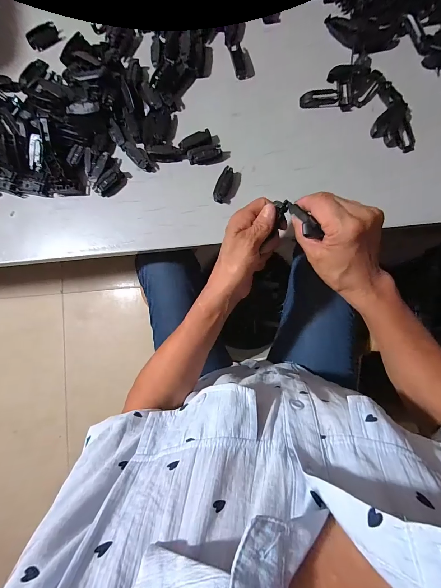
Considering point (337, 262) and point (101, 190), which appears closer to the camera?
point (337, 262)

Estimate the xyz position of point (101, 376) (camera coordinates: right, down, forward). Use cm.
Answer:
(-43.5, 29.9, 99.3)

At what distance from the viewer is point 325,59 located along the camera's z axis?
0.388 meters

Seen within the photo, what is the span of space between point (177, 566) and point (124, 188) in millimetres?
422

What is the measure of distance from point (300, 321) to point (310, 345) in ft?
0.144

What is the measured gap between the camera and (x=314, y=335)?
45.8 centimetres

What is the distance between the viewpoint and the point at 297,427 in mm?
231

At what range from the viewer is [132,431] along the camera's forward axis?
0.909ft

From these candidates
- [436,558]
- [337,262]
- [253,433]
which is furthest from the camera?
[337,262]

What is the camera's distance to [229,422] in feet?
0.747

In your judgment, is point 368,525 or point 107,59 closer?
point 368,525

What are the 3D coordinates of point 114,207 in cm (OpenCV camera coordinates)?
(-16.1, -13.1, 41.4)

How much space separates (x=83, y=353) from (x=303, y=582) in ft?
3.210

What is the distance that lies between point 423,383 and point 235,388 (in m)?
0.210

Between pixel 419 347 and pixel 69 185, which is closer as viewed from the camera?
pixel 419 347

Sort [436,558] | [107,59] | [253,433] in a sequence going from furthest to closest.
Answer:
1. [107,59]
2. [253,433]
3. [436,558]

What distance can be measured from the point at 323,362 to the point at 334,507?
1.001 ft

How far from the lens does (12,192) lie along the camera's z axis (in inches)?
16.45

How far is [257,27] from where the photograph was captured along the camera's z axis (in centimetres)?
40.7

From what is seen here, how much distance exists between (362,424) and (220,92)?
1.527 feet

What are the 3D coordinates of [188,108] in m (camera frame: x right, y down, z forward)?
(-0.049, -0.280, 0.412)

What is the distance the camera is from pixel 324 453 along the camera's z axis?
0.701 ft

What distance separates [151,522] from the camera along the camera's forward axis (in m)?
0.175
